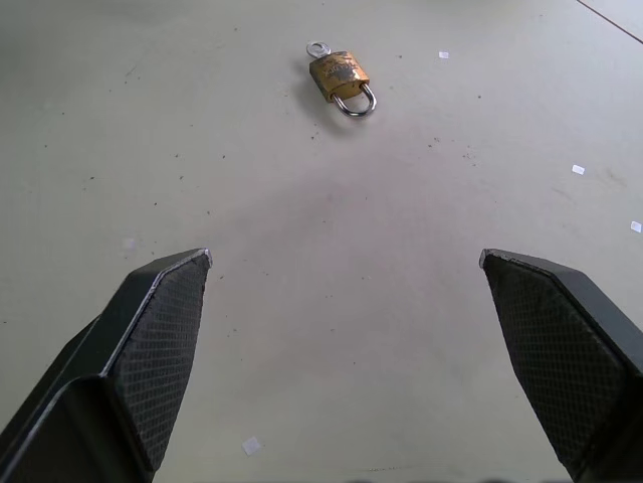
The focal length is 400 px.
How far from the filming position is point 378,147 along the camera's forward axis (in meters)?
0.194

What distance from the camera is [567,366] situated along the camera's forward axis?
0.069 m

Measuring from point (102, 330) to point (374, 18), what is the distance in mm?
230

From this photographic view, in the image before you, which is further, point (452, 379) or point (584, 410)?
point (452, 379)

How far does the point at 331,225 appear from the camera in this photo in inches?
6.81

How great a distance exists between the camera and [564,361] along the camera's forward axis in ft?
0.230

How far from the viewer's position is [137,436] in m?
0.063

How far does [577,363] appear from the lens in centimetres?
6.6

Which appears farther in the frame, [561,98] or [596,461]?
[561,98]

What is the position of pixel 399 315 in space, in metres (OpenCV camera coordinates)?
(0.031, 0.028, 0.151)

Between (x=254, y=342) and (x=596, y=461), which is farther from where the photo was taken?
(x=254, y=342)

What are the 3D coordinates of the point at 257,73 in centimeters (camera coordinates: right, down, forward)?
(-3.2, -8.9, 21.1)

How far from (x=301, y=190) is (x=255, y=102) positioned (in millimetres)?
58

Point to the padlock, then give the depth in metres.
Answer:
(340, 75), 0.203 metres

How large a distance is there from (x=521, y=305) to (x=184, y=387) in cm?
7.4

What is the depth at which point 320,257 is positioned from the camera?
6.49 inches

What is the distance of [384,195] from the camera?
18.1 centimetres

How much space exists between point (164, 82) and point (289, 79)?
66 mm
